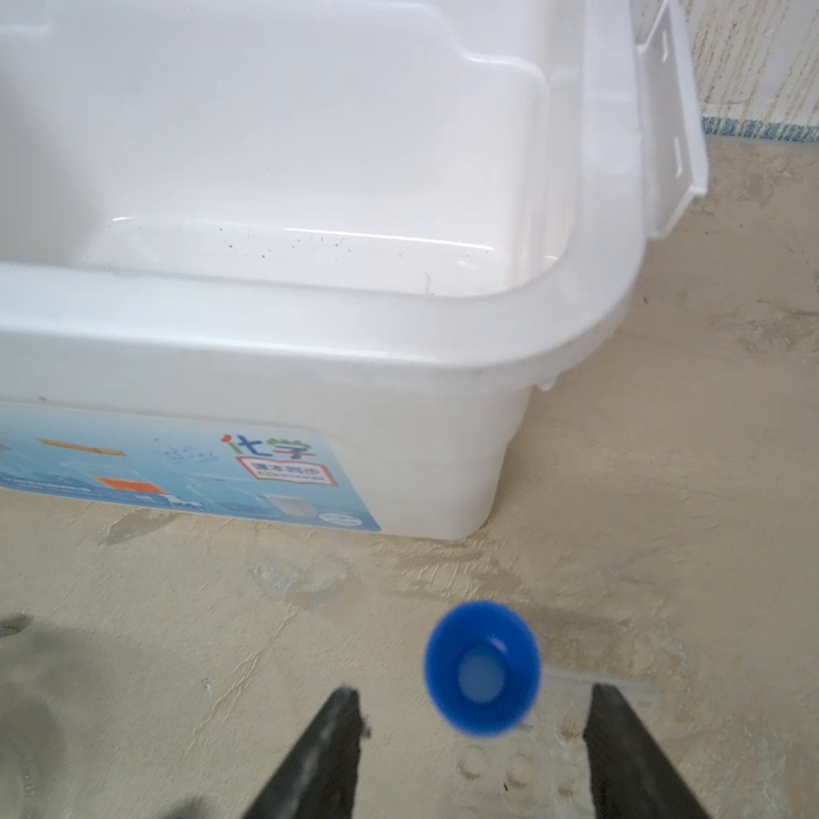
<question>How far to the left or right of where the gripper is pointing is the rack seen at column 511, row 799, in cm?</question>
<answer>1.6 centimetres right.</answer>
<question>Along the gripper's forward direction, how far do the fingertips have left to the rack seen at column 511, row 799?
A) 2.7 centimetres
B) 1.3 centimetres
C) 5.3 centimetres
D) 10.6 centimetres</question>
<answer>C</answer>
